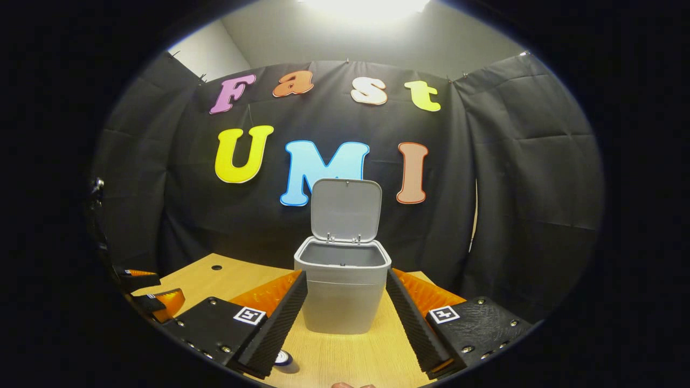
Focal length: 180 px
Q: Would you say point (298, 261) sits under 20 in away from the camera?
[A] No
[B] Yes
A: [B]
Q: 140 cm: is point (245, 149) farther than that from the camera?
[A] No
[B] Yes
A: [A]
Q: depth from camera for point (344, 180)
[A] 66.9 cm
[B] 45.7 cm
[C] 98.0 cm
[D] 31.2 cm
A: [B]
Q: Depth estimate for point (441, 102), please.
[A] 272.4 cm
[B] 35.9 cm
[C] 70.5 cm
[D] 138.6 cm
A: [C]
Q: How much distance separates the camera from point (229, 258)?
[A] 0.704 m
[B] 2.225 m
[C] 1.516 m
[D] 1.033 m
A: [A]
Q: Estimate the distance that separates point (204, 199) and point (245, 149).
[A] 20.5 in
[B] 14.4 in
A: [B]
